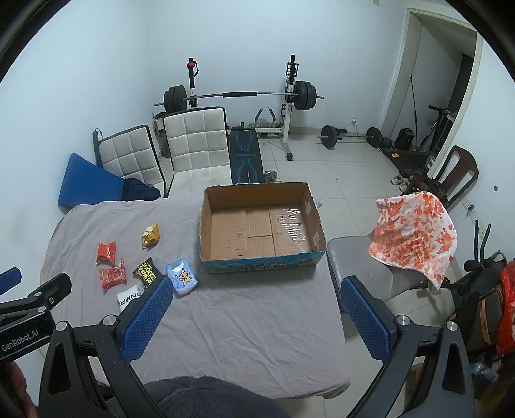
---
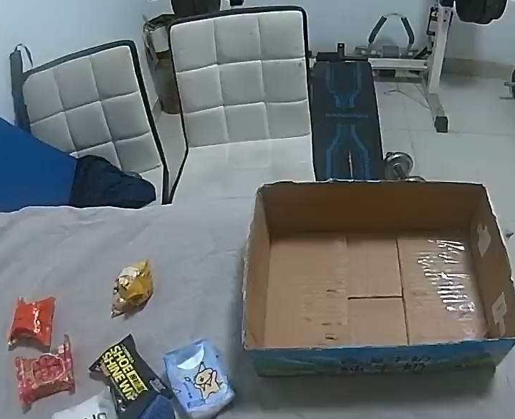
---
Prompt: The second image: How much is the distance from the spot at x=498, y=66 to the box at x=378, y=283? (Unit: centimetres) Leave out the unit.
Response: 229.2

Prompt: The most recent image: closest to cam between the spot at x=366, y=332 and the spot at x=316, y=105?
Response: spot at x=366, y=332

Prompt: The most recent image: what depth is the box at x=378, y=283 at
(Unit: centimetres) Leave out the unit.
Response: 62.7

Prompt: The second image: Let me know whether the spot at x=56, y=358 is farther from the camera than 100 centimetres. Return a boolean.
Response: false

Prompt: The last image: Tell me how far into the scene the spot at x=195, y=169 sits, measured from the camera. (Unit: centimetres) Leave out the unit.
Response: 134.5

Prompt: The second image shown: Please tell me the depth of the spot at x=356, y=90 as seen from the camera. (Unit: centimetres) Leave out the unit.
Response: 194.9

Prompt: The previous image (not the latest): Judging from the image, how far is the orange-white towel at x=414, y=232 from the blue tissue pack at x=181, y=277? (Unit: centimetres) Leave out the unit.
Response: 100.6

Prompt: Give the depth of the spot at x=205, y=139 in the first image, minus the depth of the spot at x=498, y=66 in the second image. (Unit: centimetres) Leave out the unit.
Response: -106.1

